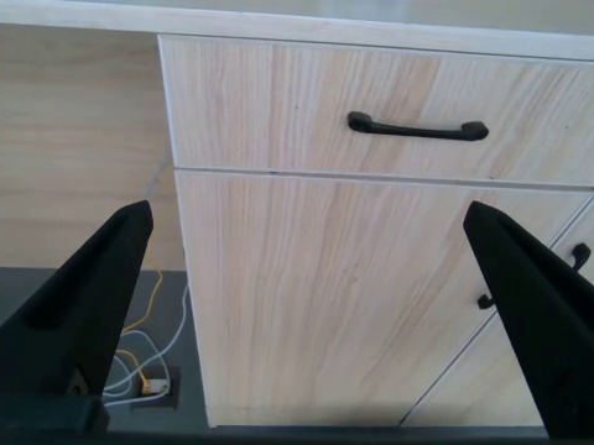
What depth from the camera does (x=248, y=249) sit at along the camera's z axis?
0.49 metres

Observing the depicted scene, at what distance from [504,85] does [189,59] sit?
258 millimetres

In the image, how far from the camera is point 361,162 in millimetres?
411

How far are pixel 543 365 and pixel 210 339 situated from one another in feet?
1.98

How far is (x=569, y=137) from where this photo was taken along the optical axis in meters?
0.40

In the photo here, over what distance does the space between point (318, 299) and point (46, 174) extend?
0.80m

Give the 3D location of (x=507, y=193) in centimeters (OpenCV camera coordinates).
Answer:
(22.1, -2.9, 45.1)

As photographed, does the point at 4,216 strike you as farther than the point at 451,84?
Yes

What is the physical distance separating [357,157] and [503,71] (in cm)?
13.7

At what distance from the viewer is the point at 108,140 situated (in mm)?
950

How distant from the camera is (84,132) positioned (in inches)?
36.73

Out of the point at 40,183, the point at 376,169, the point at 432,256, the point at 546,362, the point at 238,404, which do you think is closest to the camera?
the point at 546,362

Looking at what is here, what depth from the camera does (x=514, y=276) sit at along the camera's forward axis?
0.10 m

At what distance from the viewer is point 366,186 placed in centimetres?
43.3

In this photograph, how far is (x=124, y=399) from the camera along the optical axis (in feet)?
3.39

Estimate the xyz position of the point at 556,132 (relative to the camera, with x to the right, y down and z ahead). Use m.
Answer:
(0.239, -0.082, 0.400)

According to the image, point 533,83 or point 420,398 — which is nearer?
point 533,83

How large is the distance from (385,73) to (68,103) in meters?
0.78

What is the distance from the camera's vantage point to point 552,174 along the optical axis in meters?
0.44

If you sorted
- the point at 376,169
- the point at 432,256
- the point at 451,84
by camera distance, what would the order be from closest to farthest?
the point at 451,84 < the point at 376,169 < the point at 432,256

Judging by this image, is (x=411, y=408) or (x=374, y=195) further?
(x=411, y=408)

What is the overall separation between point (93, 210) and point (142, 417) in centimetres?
53.6

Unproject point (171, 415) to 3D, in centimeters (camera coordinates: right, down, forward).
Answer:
(-30.5, 47.7, 102.3)
